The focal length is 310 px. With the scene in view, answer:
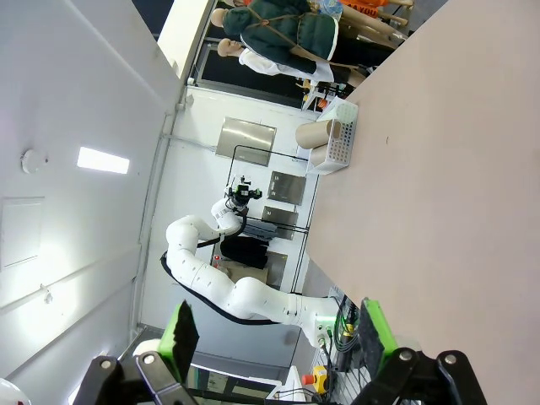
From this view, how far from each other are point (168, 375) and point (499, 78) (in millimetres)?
429

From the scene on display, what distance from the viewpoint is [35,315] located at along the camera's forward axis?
1.777 metres

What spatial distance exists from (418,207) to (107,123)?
2761 millimetres

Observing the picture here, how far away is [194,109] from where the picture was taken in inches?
167.71

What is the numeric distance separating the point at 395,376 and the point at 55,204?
8.259 feet

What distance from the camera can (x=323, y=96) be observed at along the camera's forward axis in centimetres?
296.9

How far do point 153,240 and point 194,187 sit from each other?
102.1cm

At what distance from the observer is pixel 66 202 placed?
2.093 m

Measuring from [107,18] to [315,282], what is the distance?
11.615 feet

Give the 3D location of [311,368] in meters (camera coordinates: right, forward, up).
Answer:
(0.445, 3.167, -1.734)

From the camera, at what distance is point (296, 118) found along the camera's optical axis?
4293mm

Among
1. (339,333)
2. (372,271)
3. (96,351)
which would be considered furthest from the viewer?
(96,351)

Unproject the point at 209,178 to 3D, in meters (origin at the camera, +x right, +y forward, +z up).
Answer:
(-0.899, 4.328, 0.521)

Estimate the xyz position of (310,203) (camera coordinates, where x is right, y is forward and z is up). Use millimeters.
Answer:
(545, 4331, 156)

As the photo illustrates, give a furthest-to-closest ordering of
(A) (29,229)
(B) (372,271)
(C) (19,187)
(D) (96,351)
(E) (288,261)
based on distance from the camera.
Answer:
(E) (288,261), (D) (96,351), (A) (29,229), (C) (19,187), (B) (372,271)

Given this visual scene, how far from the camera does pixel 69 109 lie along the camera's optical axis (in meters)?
1.790

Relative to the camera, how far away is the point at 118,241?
3.392 meters

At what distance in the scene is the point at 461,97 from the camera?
36.3cm

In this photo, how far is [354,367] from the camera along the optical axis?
79.3cm

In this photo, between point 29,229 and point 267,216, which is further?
point 267,216

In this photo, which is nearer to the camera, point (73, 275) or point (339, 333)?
point (339, 333)

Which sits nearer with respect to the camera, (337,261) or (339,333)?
(337,261)

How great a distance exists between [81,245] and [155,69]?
2080mm
